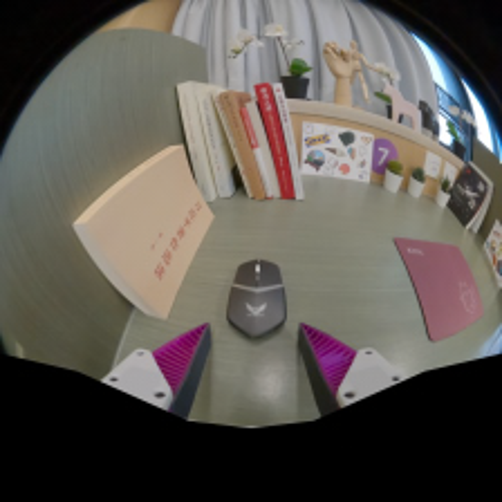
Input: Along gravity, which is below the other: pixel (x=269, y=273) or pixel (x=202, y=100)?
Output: pixel (x=269, y=273)
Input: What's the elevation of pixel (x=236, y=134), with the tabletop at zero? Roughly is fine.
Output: 6 inches
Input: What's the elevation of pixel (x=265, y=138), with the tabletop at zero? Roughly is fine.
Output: 5 inches
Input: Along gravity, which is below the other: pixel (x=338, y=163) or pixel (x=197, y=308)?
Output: pixel (x=197, y=308)
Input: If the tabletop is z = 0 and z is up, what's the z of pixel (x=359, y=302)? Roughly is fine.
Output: 0 inches
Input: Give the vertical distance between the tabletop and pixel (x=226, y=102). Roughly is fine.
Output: 8 inches
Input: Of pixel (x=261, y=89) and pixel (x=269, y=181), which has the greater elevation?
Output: pixel (x=261, y=89)
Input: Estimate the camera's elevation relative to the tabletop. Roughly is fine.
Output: 8 inches
